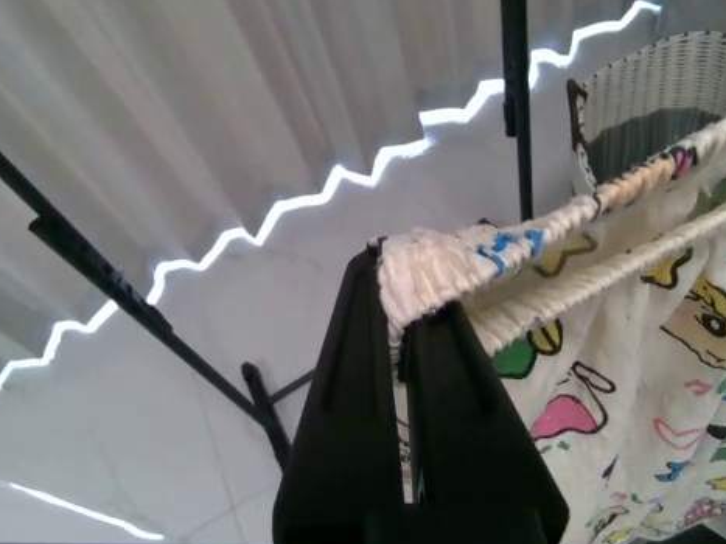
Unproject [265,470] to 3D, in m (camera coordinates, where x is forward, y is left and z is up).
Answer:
(1.126, 0.220, -0.447)

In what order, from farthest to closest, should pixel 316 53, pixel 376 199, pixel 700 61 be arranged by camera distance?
pixel 376 199 → pixel 316 53 → pixel 700 61

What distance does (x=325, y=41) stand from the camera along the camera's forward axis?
1.23 metres

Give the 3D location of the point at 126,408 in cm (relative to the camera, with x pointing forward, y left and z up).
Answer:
(130.0, 62.0, -35.8)

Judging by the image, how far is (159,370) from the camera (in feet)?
4.43

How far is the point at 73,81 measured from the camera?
1.00 meters

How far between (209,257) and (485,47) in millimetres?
1027

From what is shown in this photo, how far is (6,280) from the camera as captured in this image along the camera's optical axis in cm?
122.3

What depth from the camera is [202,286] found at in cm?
149.2

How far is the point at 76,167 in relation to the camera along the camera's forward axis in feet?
3.72

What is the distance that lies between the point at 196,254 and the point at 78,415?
21.63 inches

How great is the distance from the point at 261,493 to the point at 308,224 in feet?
2.54

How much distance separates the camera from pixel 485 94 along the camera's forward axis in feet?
5.36

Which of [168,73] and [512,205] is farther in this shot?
[512,205]

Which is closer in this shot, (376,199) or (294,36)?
(294,36)

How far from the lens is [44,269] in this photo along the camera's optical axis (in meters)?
1.26

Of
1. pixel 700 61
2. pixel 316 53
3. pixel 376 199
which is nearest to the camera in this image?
pixel 700 61

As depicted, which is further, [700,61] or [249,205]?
[249,205]

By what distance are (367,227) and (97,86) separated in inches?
30.30

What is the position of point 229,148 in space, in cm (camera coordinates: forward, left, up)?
(130.6, 34.7, 32.1)

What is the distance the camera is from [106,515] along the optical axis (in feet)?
3.73

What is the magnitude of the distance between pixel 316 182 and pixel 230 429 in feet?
2.51

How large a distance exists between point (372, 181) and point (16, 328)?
1.09 meters
